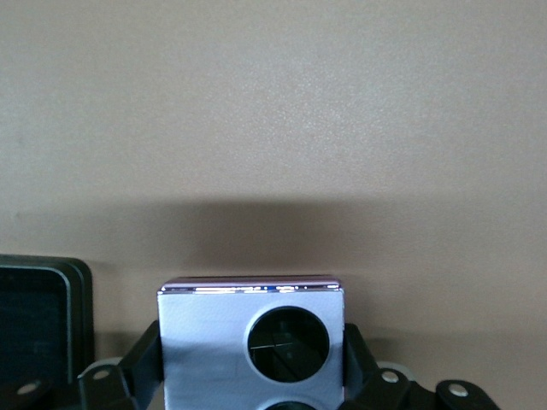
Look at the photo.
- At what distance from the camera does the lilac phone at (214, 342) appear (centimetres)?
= 13.2
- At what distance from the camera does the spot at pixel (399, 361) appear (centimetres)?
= 14.5
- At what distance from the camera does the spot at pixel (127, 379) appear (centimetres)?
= 11.5
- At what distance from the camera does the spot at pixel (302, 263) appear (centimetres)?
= 14.3
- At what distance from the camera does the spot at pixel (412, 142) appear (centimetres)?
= 13.5
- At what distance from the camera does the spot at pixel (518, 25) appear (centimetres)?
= 12.8
